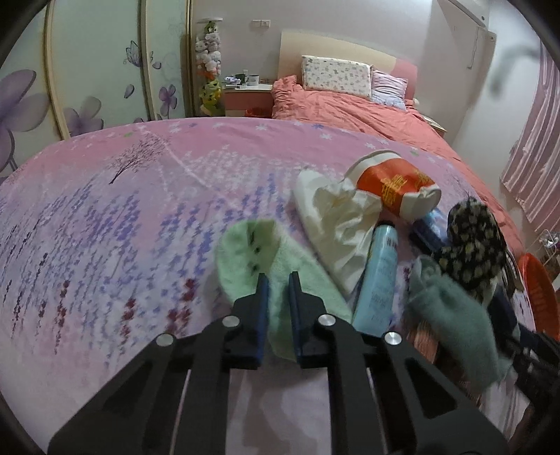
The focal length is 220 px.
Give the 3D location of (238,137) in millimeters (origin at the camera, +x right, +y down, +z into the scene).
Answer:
(-58, -133, 293)

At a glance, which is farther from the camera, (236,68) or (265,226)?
(236,68)

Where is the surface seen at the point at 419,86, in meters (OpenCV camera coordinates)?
(1.598, -1.606, 1.645)

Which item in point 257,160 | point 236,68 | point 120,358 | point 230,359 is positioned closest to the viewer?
point 230,359

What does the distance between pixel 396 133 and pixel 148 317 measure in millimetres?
1483

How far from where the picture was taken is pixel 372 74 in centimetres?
152.2

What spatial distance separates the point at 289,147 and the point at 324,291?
21.8 cm

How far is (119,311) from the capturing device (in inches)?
4.57

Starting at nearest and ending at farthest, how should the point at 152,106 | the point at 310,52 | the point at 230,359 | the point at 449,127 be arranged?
the point at 230,359, the point at 152,106, the point at 310,52, the point at 449,127

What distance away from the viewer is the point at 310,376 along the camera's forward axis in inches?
4.19

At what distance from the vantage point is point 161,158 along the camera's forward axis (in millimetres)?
247

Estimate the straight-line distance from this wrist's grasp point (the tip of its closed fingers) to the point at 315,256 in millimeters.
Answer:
47

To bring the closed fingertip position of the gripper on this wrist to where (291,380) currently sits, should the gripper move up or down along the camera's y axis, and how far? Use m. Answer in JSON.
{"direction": "down", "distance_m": 0.056}

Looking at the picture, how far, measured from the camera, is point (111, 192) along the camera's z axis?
0.196m

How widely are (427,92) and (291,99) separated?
1.866 metres

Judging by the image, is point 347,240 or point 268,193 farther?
point 268,193

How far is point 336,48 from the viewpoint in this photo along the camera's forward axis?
1411mm

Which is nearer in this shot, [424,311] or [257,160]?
[424,311]

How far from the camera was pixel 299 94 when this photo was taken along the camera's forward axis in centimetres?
133.8

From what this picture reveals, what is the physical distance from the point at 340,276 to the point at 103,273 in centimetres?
19.0

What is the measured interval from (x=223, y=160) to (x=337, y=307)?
21.1 centimetres

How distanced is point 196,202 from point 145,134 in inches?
9.09

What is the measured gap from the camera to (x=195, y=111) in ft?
6.144

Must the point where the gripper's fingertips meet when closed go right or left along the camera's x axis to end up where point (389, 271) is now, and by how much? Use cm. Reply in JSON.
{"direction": "right", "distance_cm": 8.3}

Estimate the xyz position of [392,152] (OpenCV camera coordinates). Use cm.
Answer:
(13.2, -8.9, 21.4)

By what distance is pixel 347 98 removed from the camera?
1495 mm

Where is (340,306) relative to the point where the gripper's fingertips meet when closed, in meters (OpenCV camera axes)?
(0.037, 0.013, -0.011)
